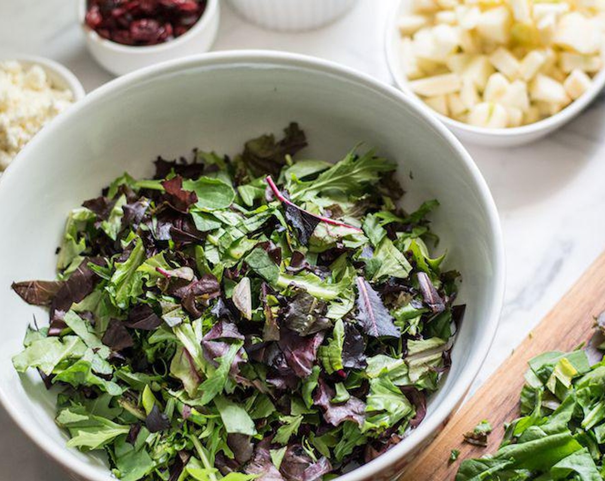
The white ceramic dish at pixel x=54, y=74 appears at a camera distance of 30 in.
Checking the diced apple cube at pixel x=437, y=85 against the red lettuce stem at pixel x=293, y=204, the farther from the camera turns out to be the diced apple cube.
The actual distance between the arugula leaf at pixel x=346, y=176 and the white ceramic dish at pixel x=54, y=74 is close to 8 in.
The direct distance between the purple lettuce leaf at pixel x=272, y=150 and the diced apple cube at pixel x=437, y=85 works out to 5 in.
